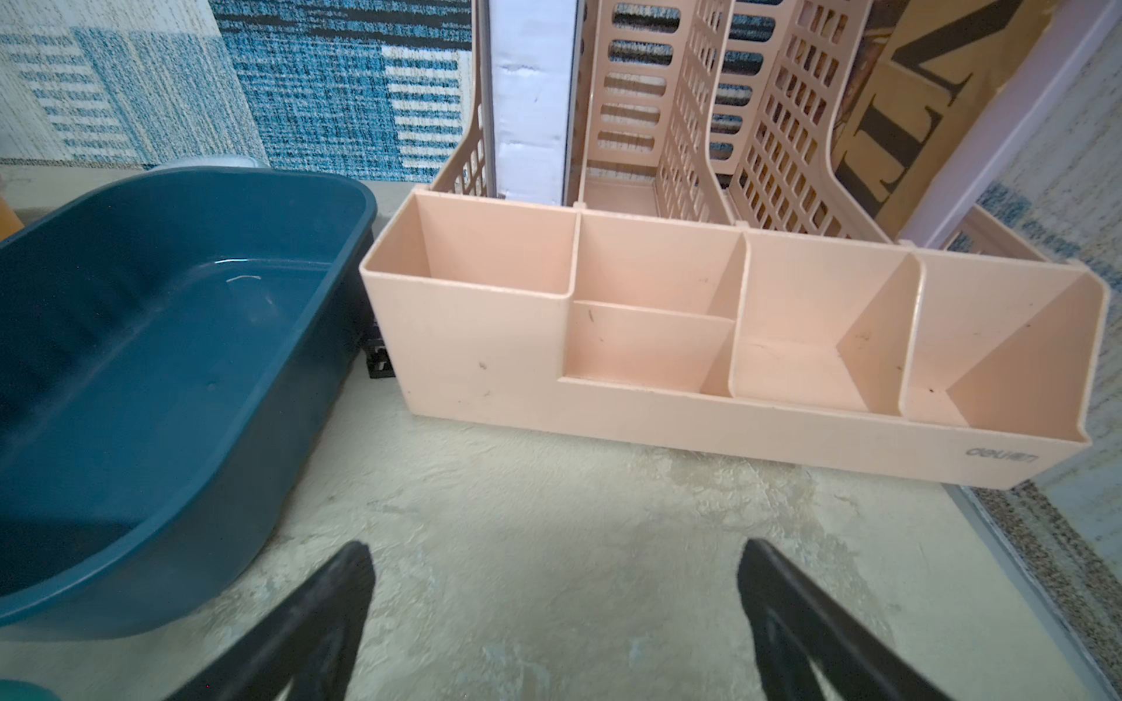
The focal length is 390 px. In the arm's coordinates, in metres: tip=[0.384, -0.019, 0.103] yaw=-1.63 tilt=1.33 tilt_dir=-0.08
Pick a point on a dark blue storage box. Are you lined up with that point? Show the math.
Dark blue storage box: at (184, 310)
Going straight down, the gripper lands at: (537, 670)
Gap right in the image ≈ -0.238 m
Gap up in the image ≈ 0.169 m
Image right, in the arm's axes = (cos(yaw), sin(yaw)) = (cos(-1.63), sin(-1.63)) = (-0.059, -0.998)
Image up, in the arm's axes = (-sin(yaw), cos(yaw)) = (0.998, -0.059)
Move = gap right · image right + gap up · image up = -0.238 · (-0.059, -0.998) + 0.169 · (0.998, -0.059) = (0.183, 0.228) m
Target = tip + move = (0.384, -0.019) + (0.183, 0.228) = (0.567, 0.209) m
Distance to move = √(0.183² + 0.228²) = 0.292 m
Lined up (within 0.02 m)? 0.292 ≥ 0.02, so no
